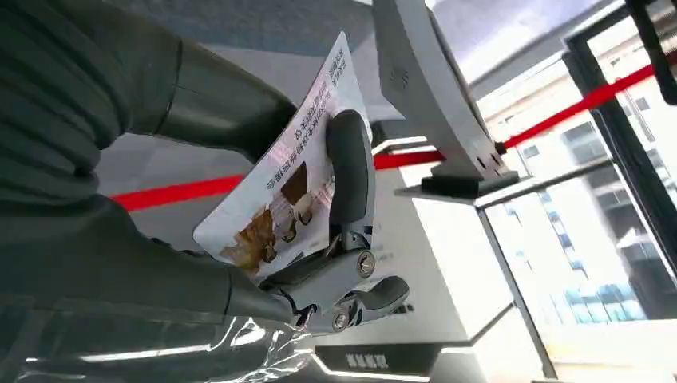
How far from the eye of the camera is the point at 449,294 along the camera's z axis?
2963mm

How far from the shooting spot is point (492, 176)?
1.140m

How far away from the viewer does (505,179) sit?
1.162 m
